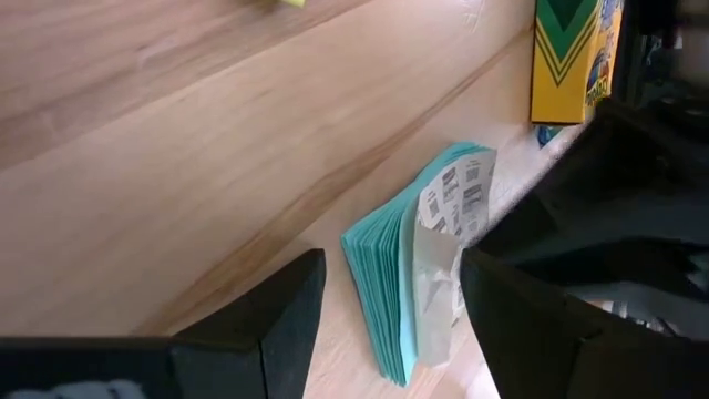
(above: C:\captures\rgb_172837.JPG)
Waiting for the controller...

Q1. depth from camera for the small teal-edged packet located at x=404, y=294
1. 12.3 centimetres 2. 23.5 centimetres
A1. 1

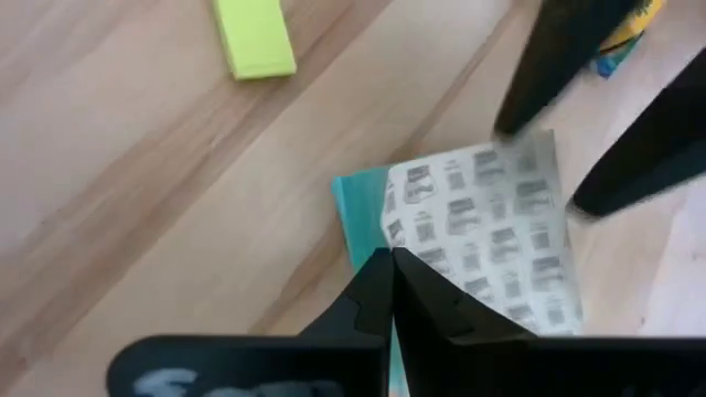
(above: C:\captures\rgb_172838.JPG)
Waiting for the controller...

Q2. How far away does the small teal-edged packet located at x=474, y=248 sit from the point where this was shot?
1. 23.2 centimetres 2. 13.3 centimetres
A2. 2

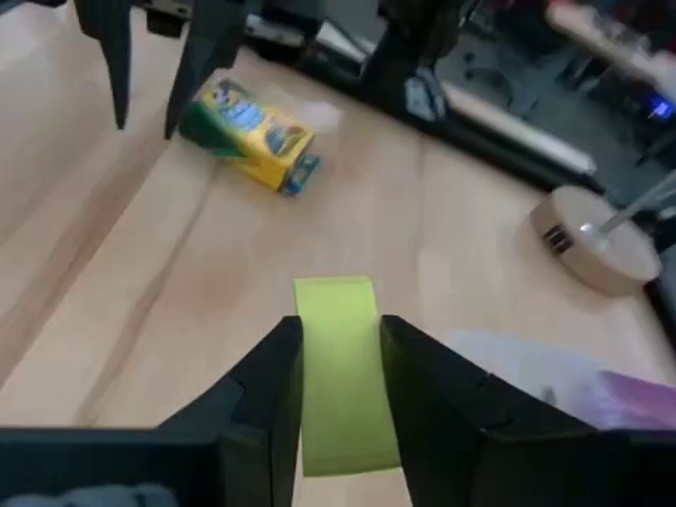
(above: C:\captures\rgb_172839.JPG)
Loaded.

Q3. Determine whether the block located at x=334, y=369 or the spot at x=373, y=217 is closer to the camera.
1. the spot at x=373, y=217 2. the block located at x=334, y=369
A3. 2

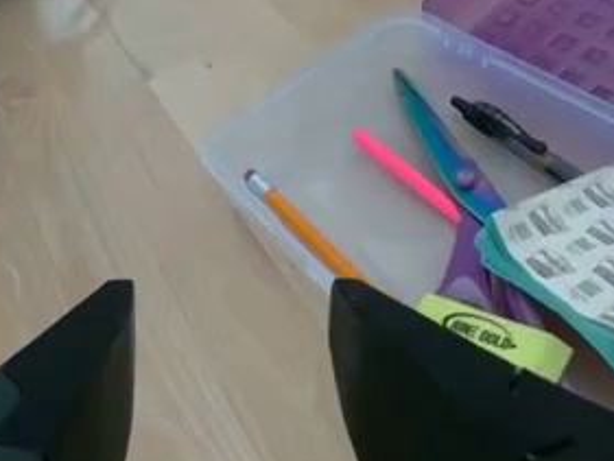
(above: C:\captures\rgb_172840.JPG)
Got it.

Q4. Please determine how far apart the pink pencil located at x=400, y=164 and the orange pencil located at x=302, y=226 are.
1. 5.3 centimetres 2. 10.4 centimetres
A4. 1

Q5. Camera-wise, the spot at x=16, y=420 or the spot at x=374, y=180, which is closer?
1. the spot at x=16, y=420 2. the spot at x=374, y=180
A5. 1

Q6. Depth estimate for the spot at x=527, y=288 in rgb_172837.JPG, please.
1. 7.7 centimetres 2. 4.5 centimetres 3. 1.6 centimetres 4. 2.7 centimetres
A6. 1

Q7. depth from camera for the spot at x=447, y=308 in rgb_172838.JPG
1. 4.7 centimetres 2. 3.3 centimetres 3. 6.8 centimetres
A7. 3

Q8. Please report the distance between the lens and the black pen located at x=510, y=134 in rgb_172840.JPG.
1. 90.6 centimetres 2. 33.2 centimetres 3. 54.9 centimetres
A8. 2

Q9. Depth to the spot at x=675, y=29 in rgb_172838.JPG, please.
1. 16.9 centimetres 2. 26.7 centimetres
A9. 2

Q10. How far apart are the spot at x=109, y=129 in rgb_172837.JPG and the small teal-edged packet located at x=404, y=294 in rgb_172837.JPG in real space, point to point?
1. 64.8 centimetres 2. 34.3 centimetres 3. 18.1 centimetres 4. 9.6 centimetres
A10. 4

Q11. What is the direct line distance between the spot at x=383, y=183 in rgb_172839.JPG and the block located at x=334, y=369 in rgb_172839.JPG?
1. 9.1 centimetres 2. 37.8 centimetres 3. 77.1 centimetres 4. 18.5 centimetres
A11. 2

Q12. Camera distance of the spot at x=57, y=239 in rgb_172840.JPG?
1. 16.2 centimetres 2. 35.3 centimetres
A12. 2

